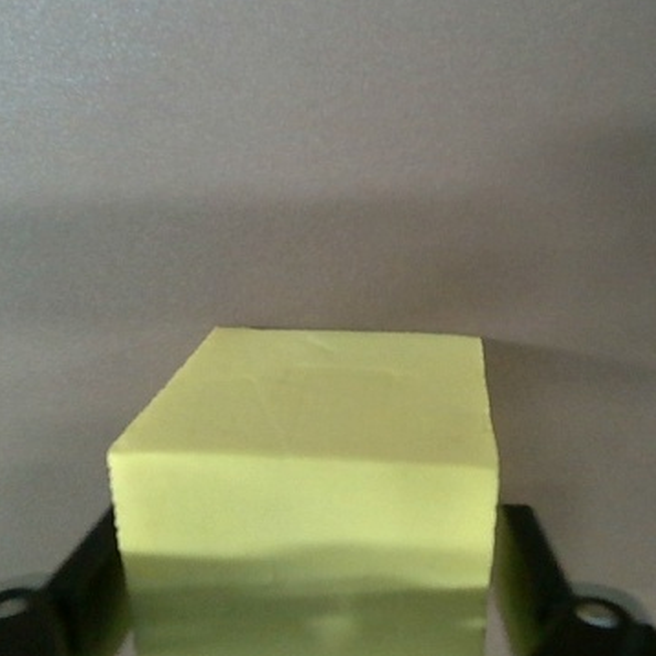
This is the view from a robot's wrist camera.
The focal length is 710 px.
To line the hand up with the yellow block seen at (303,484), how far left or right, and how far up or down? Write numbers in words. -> Zero millimetres left, thirty-four millimetres up.
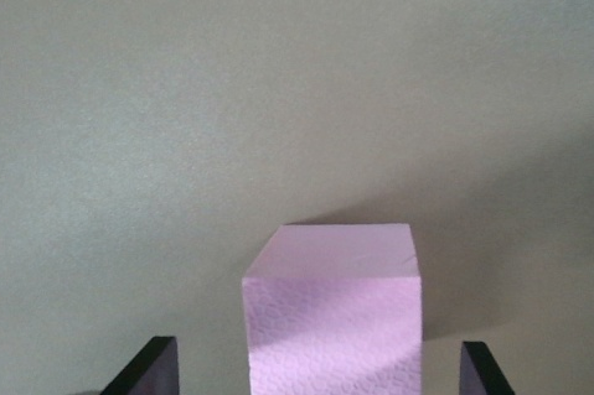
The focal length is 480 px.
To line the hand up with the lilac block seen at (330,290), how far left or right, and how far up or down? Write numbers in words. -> Four millimetres right, twenty-eight millimetres up.
